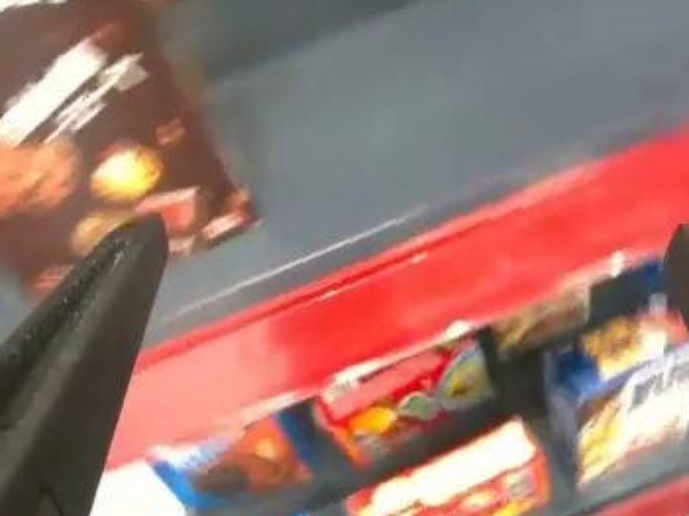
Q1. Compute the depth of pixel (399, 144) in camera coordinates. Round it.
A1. The distance between the lens and pixel (399, 144) is 0.25 meters.

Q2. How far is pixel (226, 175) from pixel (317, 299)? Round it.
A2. A string stretched from pixel (226, 175) to pixel (317, 299) would measure 0.05 meters.

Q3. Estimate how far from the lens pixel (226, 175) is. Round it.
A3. As far as I can tell, pixel (226, 175) is 0.22 meters from the camera.

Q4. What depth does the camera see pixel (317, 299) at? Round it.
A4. The depth of pixel (317, 299) is 0.22 meters.

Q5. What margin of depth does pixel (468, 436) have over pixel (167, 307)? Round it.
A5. Subtracting the depth of pixel (167, 307) from that of pixel (468, 436) gives 0.32 meters.

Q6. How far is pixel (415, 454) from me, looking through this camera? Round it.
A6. In camera coordinates, pixel (415, 454) has a depth of 0.55 meters.

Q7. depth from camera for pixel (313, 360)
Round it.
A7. The distance from the camera to pixel (313, 360) is 0.22 meters.

